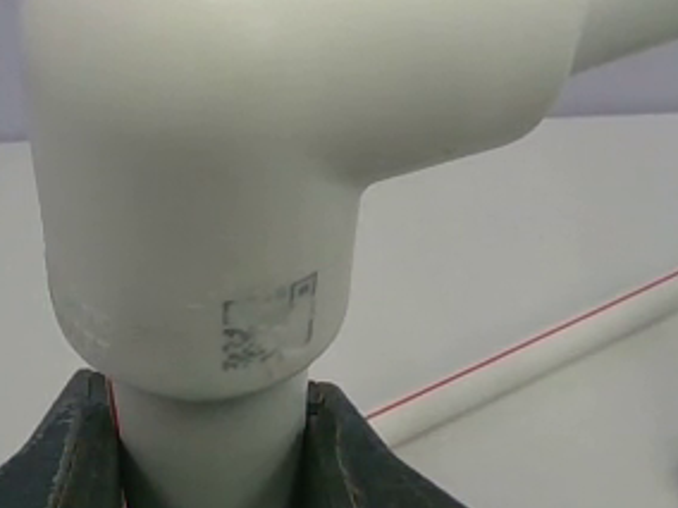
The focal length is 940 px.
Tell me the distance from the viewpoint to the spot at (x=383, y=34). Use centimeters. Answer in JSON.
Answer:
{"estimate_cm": 7.4}
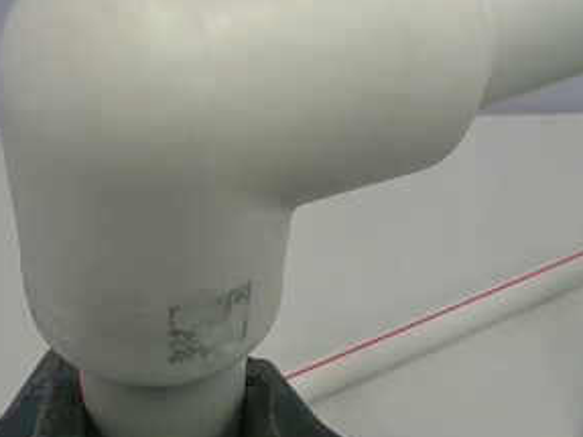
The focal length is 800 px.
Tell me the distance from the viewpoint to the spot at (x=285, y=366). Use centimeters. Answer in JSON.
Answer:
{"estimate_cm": 52.0}
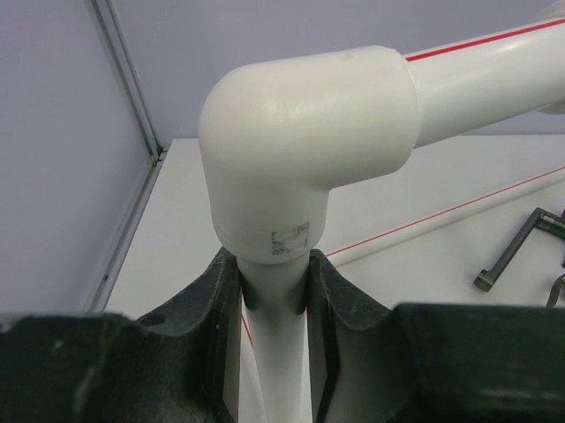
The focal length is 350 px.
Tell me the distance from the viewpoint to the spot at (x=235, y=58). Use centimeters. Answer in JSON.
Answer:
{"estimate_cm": 61.0}
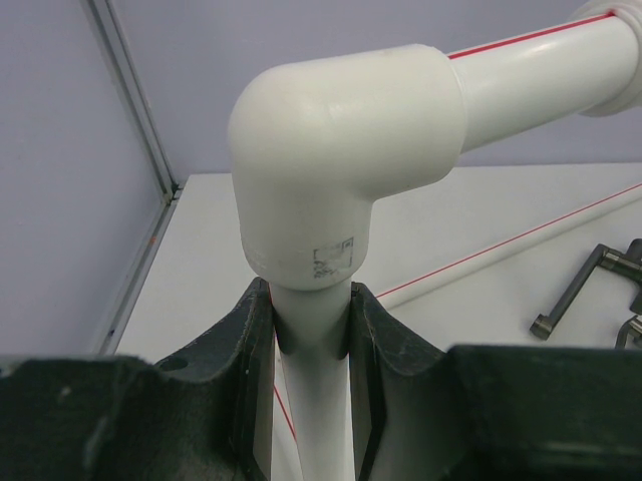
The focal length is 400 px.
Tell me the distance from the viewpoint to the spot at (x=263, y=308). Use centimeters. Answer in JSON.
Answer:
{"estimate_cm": 11.5}
